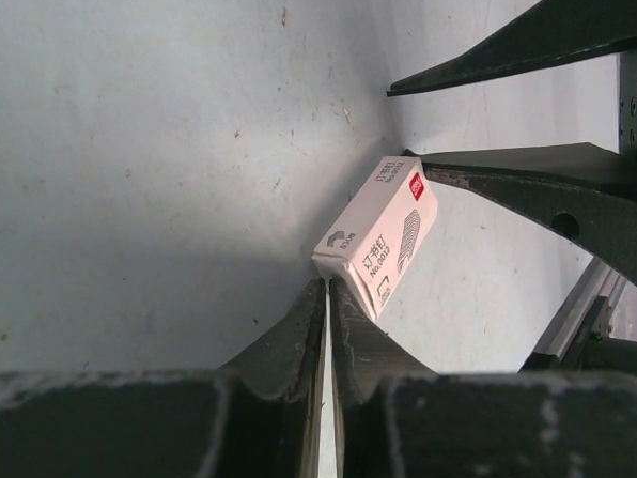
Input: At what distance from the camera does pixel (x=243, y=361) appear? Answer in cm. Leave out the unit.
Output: 8.3
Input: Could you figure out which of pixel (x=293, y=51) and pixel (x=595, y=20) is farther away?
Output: pixel (x=293, y=51)
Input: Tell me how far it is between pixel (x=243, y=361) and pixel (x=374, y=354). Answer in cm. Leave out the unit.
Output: 2.4
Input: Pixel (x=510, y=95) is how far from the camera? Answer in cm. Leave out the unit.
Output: 28.5
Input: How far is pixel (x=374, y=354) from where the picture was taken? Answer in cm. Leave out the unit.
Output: 8.5
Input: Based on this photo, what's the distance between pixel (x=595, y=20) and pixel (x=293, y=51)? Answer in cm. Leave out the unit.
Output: 8.3
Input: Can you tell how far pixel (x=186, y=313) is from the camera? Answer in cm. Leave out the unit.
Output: 11.8
